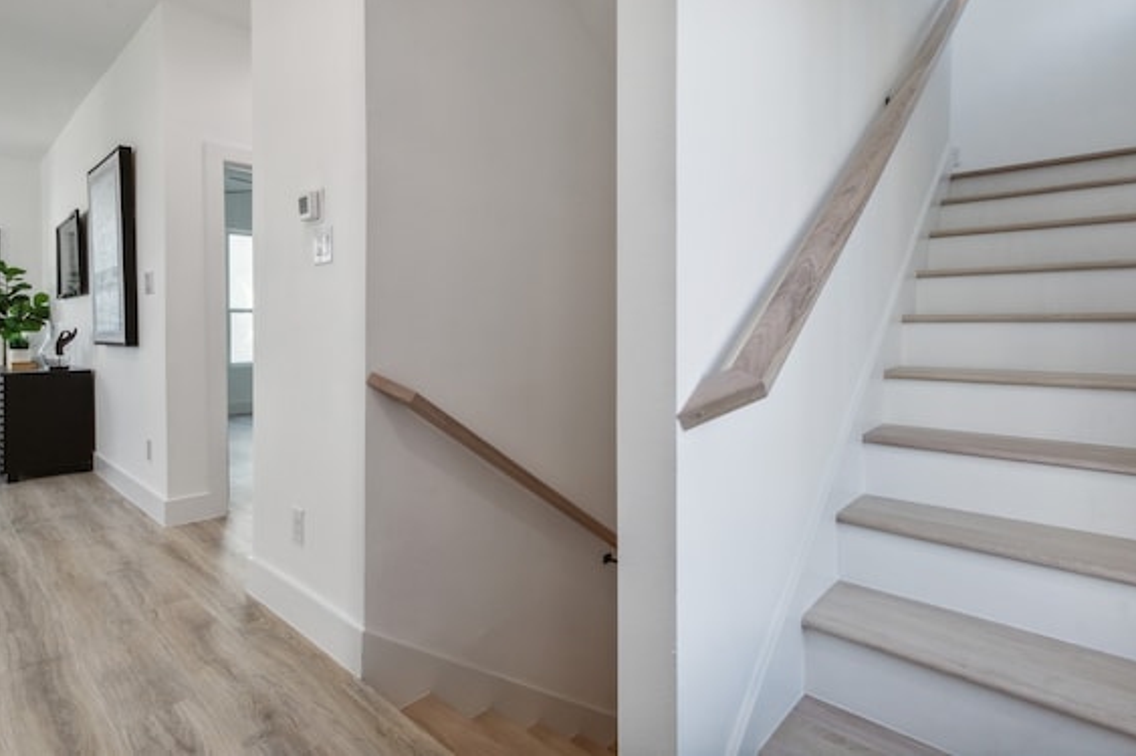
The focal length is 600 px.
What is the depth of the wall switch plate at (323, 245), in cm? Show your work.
Opposite edges: (322, 225), (324, 265)
Physical size ≈ 12.5 cm
Size in pixels = √((324 - 322)² + (265 - 225)²) = 40 px
Depth = focal length × physical size / size in pixels = 600 × 12.5 / 40 = 187.5 cm
